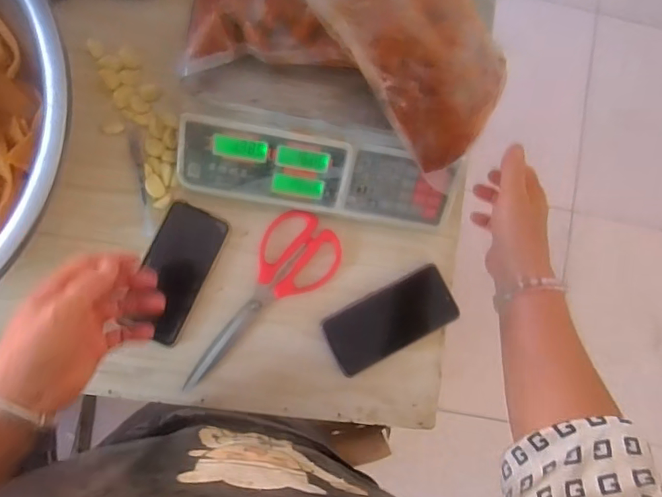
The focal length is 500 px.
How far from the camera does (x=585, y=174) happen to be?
1554 mm

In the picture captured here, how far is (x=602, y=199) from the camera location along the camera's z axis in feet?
5.18

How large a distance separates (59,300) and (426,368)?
1.445 feet

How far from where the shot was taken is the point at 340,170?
1.889ft

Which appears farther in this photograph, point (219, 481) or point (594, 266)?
point (594, 266)

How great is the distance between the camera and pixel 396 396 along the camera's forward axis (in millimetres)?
637

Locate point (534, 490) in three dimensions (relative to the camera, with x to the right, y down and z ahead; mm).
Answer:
(144, 171, 367)

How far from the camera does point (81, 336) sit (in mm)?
373

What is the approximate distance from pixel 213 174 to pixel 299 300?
0.18 meters

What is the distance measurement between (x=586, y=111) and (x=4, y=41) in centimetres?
160.4

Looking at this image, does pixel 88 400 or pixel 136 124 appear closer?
pixel 136 124

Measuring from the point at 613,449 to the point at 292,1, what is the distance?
17.78 inches

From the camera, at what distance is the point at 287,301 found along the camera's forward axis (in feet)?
2.01

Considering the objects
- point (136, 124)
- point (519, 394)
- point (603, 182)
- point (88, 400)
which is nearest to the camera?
point (519, 394)

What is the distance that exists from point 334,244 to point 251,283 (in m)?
0.11

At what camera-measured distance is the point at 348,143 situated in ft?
1.84

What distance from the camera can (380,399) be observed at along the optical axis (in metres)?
0.63

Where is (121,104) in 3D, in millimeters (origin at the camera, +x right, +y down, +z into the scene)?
(-258, -179, 602)

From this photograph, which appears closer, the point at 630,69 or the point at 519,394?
the point at 519,394

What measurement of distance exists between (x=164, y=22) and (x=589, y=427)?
2.075ft

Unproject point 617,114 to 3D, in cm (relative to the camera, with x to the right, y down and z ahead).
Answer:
(90.2, -42.7, 159.2)

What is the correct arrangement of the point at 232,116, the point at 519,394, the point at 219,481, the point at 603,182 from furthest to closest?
the point at 603,182, the point at 232,116, the point at 519,394, the point at 219,481

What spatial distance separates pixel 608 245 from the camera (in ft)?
5.30
